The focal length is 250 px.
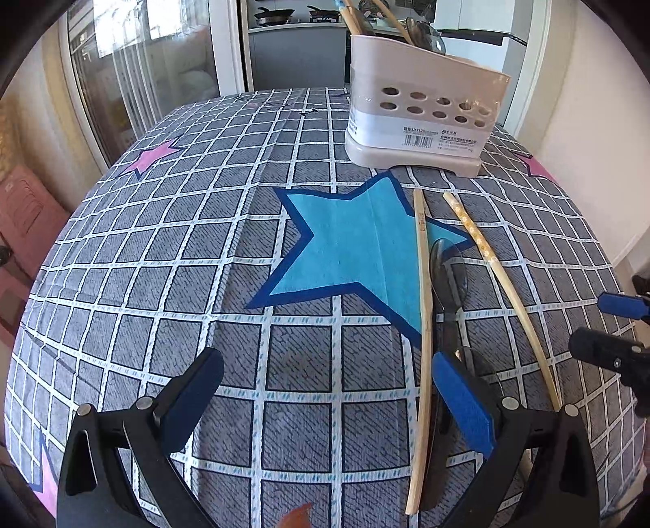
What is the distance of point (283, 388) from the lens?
118mm

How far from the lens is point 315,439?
0.103 metres

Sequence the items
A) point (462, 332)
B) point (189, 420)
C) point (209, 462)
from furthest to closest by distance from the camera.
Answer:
point (462, 332), point (209, 462), point (189, 420)

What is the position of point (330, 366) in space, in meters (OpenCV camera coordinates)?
(0.001, 0.046, 0.125)

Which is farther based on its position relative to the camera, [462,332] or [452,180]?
[452,180]

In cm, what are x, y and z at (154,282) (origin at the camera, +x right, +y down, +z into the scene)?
(-12.6, 0.4, 15.1)

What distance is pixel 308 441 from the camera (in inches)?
4.03

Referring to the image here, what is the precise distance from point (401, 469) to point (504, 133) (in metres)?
0.572

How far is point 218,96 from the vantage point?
456 mm

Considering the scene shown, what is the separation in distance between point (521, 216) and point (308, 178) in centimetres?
22.5

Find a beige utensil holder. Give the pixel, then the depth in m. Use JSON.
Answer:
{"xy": [422, 110], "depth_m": 0.174}

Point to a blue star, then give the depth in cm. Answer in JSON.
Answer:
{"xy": [357, 243], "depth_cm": 17.1}

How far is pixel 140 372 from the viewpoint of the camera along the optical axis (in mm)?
115

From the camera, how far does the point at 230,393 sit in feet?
0.373

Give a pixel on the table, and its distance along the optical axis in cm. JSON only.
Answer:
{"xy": [163, 243], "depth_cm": 17.2}

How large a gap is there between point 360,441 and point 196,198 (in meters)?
0.231

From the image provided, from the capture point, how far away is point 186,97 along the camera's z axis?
0.509 metres

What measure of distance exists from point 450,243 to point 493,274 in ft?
0.135

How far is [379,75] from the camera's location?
0.494 ft

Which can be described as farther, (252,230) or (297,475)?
(252,230)
